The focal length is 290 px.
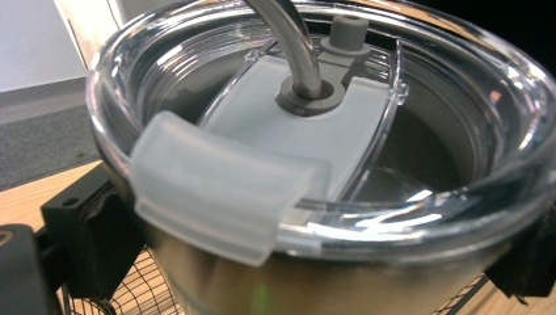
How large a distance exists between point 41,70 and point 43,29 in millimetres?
191

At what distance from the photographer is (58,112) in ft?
4.436

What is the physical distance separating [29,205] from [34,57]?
139.6cm

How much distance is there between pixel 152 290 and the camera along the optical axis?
0.250 m

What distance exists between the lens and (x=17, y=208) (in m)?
0.299

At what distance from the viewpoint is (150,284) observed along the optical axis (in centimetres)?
25.5

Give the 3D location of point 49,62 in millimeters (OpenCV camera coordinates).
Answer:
(-1080, -450, 1332)

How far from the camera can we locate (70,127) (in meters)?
1.290

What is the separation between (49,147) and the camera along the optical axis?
1196mm

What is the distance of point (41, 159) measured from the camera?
1.149 m

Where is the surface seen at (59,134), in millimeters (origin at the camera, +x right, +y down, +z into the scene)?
(-971, -103, 1254)

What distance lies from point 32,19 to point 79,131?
19.77 inches

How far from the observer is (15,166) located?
1.114 meters

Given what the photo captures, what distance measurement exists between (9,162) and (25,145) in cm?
9.8

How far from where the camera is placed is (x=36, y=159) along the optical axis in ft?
3.762

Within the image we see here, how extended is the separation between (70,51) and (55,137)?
439mm

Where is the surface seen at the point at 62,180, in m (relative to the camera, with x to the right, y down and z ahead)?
(-0.250, 0.026, 0.327)
